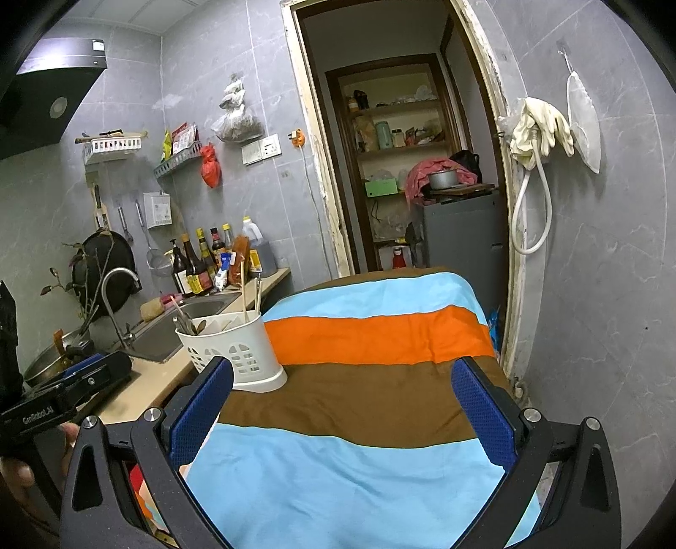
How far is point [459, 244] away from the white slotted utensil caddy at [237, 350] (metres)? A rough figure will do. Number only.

1.20

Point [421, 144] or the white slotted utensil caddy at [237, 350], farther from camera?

point [421, 144]

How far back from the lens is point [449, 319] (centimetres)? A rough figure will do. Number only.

48

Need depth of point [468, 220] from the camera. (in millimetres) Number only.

1183

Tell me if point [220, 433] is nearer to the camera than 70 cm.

Yes

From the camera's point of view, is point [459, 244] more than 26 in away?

Yes

